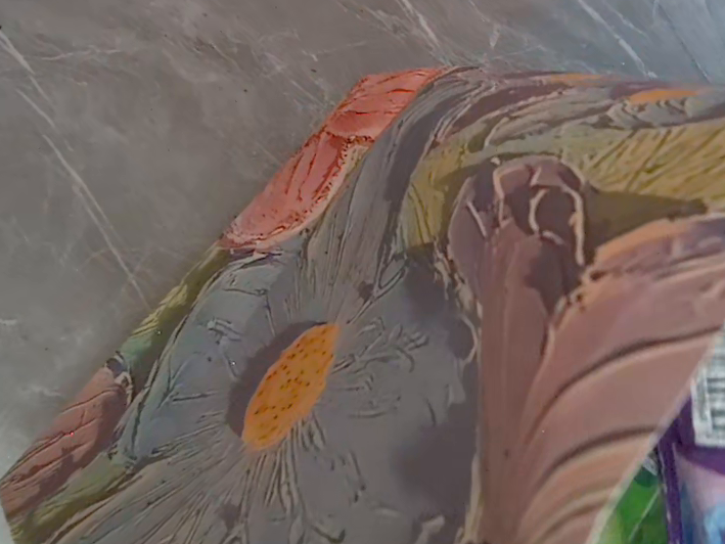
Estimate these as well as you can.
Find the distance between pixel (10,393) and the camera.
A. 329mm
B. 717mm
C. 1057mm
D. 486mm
A

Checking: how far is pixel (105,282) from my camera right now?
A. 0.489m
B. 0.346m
B

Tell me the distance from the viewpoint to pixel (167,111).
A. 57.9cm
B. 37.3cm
B

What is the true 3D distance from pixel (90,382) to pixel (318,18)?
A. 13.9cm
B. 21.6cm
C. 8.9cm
B

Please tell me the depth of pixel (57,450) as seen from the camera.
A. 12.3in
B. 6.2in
A

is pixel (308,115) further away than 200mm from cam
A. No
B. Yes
B

